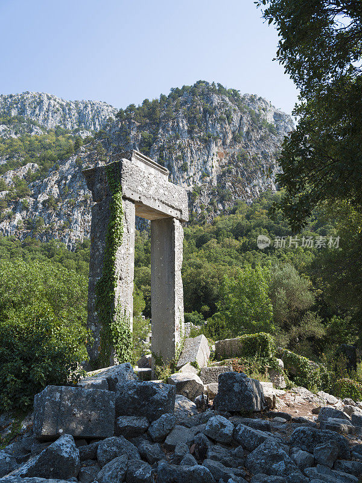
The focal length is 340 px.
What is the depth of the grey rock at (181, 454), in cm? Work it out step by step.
Endpoints: (179, 443), (179, 463)
Physical span ≈ 24.1 cm
Span in the image = 463 - 443 = 20 px
Distance from the camera = focal length * physical span / span in the image = 340 * 24.1 / 20 = 409.7 cm
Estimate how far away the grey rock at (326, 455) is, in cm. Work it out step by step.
Endpoints: (330, 440), (330, 467)
Physical span ≈ 30.7 cm
Span in the image = 467 - 440 = 27 px
Distance from the camera = focal length * physical span / span in the image = 340 * 30.7 / 27 = 386.6 cm
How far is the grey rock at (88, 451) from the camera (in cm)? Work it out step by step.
Endpoints: (77, 447), (99, 443)
Physical span ≈ 24.6 cm
Span in the image = sqrt((99 - 77)^2 + (447 - 443)^2) = 22 px
Distance from the camera = focal length * physical span / span in the image = 340 * 24.6 / 22 = 380.2 cm
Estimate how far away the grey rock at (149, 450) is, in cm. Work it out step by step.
Endpoints: (144, 440), (155, 462)
Physical span ≈ 28.0 cm
Span in the image = sqrt((155 - 144)^2 + (462 - 440)^2) = 25 px
Distance from the camera = focal length * physical span / span in the image = 340 * 28.0 / 25 = 380.8 cm
